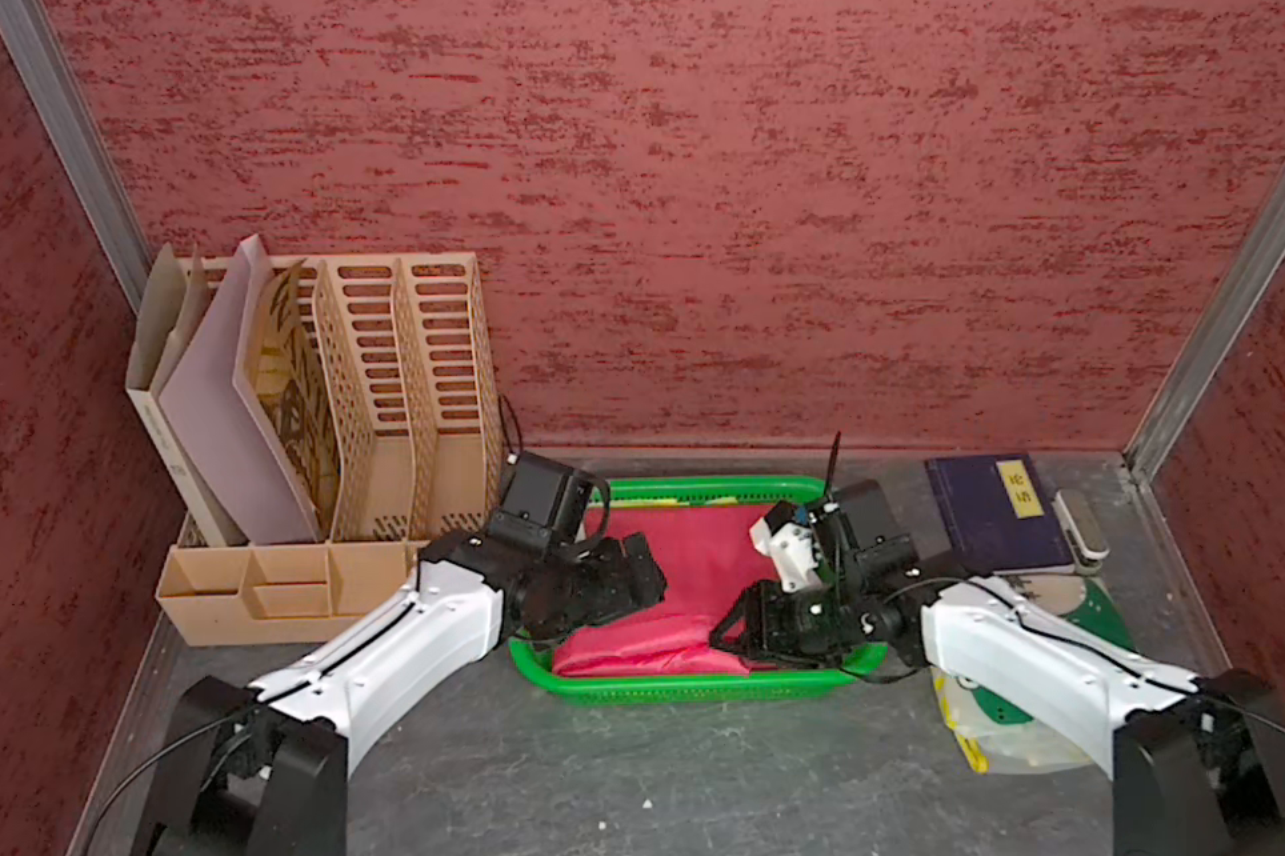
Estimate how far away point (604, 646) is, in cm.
95.4
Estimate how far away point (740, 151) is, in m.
0.950
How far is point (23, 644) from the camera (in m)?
0.875
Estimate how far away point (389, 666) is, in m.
0.556
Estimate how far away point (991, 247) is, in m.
1.039
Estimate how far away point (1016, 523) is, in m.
1.168
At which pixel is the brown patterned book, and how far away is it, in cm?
(288, 374), 102.7 cm
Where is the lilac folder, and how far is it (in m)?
(245, 486), 0.988 m
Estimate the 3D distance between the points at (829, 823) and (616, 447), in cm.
56.6
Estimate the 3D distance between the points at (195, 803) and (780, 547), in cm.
53.8
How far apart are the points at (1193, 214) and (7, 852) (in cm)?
130.5
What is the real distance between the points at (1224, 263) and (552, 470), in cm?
81.2
